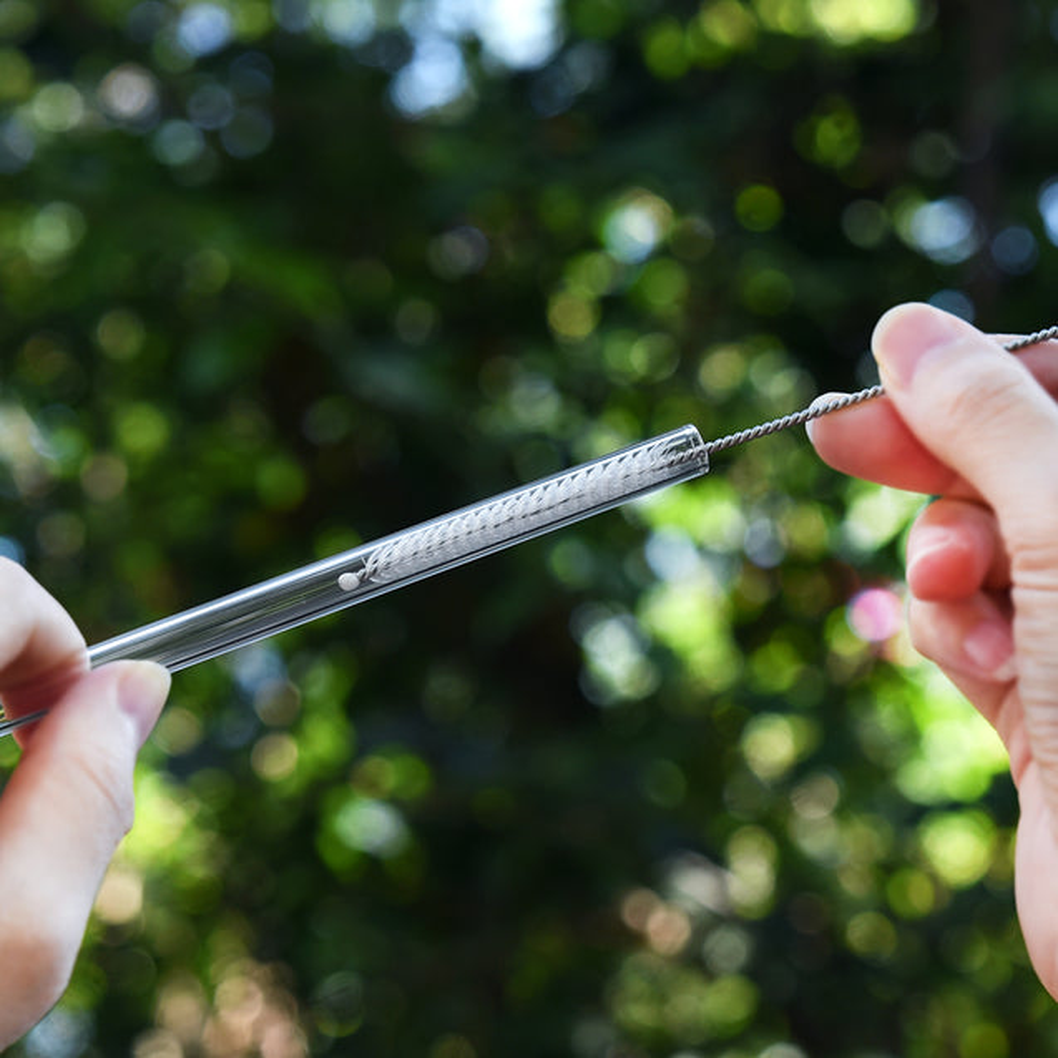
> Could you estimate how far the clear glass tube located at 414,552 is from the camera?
32.9cm
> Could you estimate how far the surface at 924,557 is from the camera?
35.0cm
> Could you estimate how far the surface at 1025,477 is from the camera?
32.2cm
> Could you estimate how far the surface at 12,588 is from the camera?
28.9cm
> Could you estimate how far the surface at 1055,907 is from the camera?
35.5cm
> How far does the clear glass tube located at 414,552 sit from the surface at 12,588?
7.0cm
